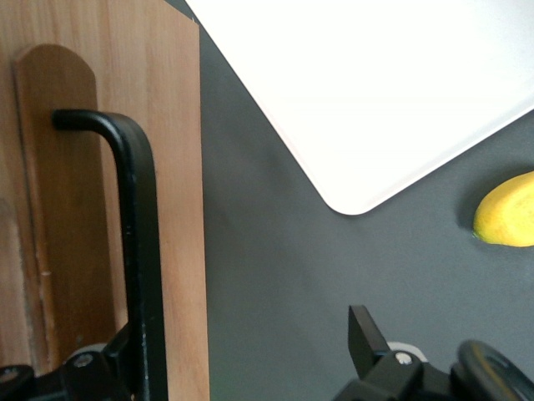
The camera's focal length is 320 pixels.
camera view, up or down, to get the fingers pointed at the black handle at pixel (127, 139) Answer: Up.
The gripper needs to line up with the black handle at pixel (127, 139); what side-to-side move does that take? Answer: Left 3.8 cm.
